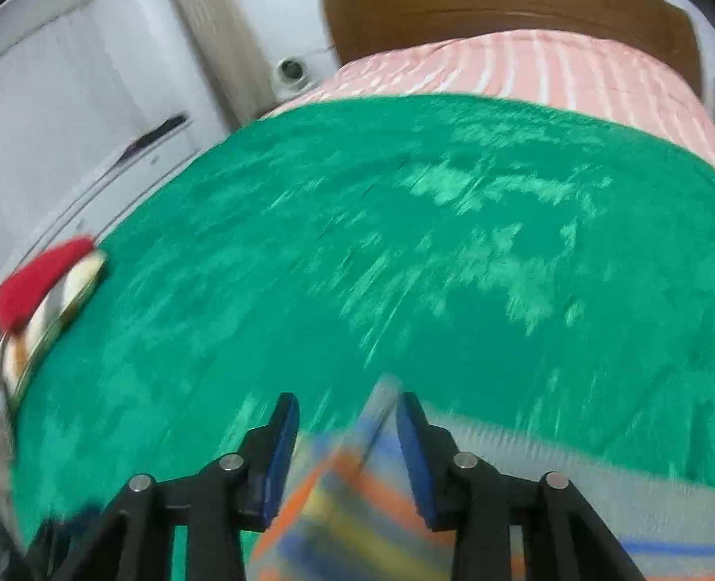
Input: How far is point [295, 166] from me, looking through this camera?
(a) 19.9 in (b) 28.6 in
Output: a
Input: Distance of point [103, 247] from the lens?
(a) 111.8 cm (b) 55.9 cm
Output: b
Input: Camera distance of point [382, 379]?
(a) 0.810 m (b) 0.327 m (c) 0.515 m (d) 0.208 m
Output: d
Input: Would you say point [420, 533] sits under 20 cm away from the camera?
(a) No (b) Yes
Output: b
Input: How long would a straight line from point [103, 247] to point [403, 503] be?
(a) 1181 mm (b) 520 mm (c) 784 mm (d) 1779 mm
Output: c
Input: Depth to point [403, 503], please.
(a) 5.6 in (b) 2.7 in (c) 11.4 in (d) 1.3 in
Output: a
